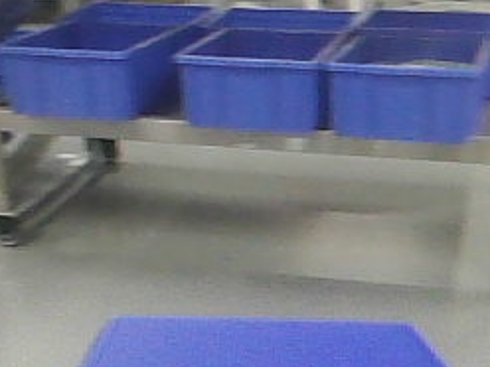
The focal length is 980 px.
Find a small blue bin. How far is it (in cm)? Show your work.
Location: (409, 87)
Endpoints: (330, 88), (487, 88)
Size in the image = 487 − 330 = 157 px
Physical size ≈ 33.5 cm
Depth = focal length × physical size ÷ size in the image = 980 × 33.5 ÷ 157 = 209.1 cm
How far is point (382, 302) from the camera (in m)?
2.342
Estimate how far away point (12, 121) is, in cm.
250.0
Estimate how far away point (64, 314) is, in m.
2.354
